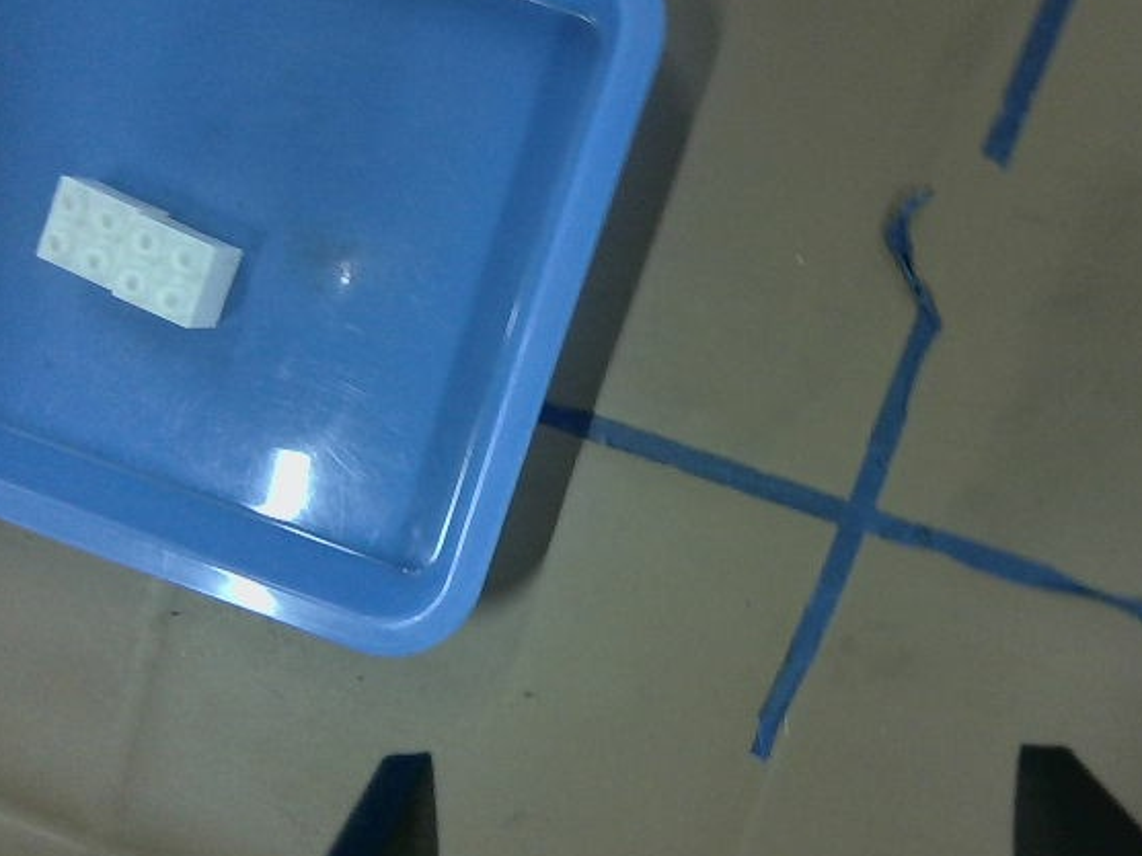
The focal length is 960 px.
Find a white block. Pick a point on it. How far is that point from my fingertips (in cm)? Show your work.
Where the fingertips would meet: at (719, 770), depth ≈ 16.0 cm
White block: at (113, 241), depth ≈ 34.6 cm
Ahead = object depth - fingertip depth = 34.6 - 16.0 = 18.6 cm
Right of the fingertips ≈ -20.6 cm
Down from the fingertips ≈ -12.5 cm
Straight-line distance = √(ahead² + right² + down²) = √(18.6² + (-20.6)² + (-12.5)²) = 30.4 cm
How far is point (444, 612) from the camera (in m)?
0.337
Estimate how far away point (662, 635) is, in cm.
36.4
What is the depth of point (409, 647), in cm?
34.1
